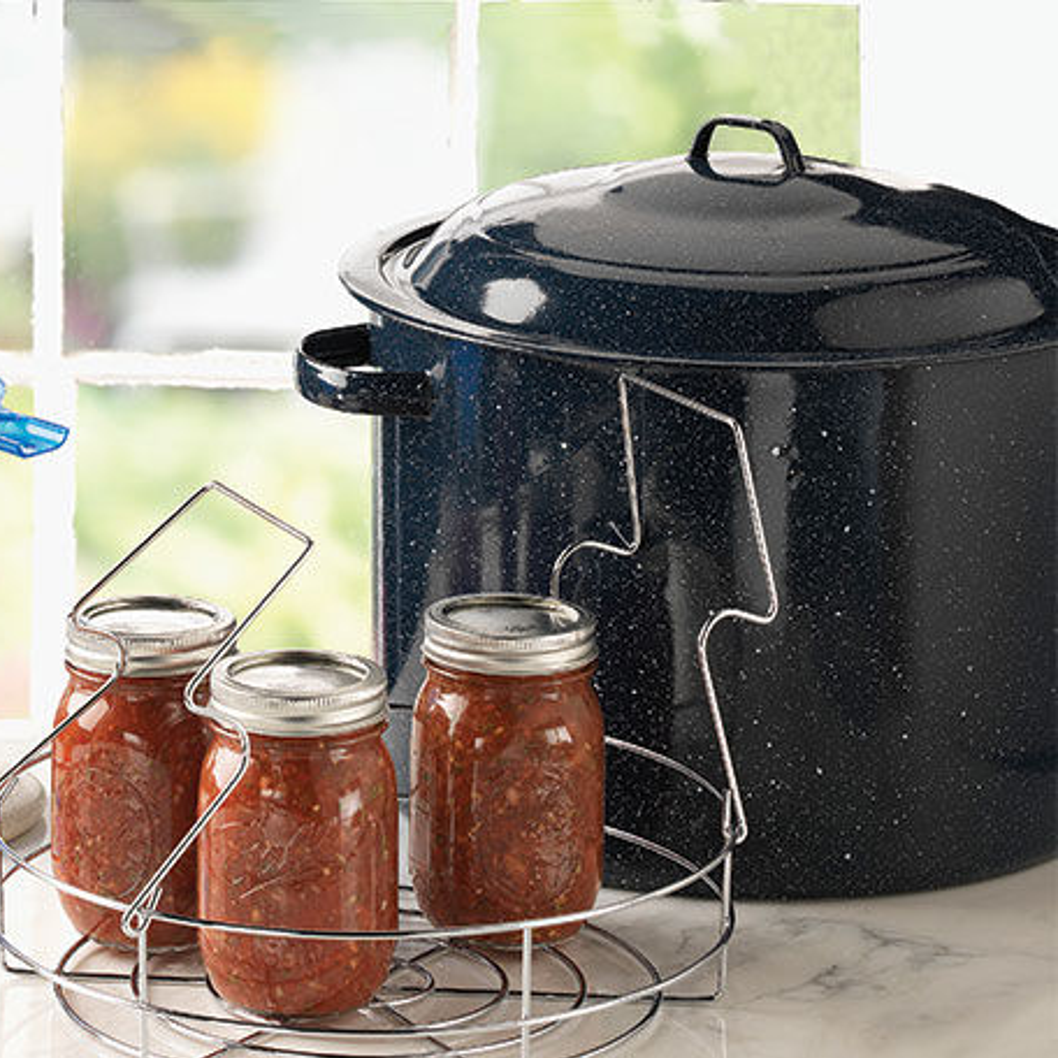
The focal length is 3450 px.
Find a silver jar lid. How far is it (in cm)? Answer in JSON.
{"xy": [300, 692], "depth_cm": 133.8}
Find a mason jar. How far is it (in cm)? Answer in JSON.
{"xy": [300, 831], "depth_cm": 134.5}
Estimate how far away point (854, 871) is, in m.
1.50
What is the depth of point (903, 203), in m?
1.50
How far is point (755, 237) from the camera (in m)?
1.47
